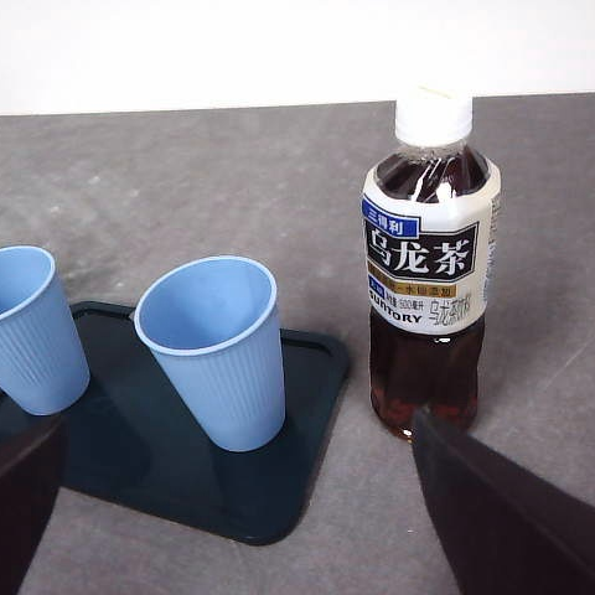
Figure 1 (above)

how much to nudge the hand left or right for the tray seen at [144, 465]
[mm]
Left 62 millimeters.
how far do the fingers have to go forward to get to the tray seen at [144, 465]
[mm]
196 millimeters.
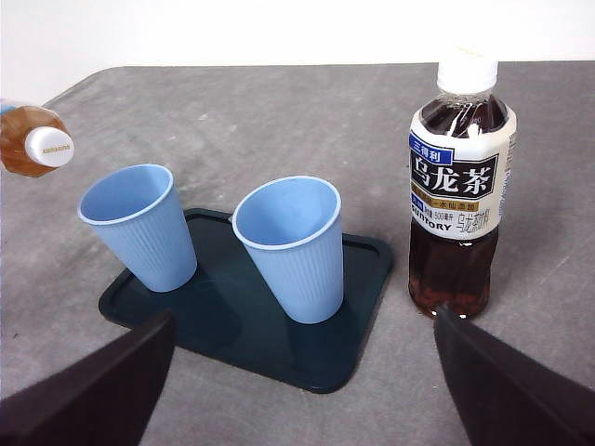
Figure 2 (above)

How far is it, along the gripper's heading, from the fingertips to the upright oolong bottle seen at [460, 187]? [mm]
127 millimeters.
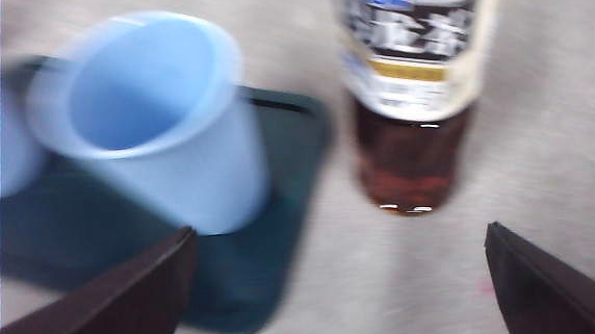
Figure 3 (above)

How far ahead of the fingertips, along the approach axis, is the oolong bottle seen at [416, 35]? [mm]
48 millimeters.
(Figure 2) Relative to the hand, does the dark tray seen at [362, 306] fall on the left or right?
Right.
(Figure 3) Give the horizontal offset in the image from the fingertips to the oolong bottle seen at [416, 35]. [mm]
Right 24 millimeters.
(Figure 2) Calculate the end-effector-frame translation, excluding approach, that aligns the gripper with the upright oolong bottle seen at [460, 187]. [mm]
Right 88 millimeters and up 4 millimeters.
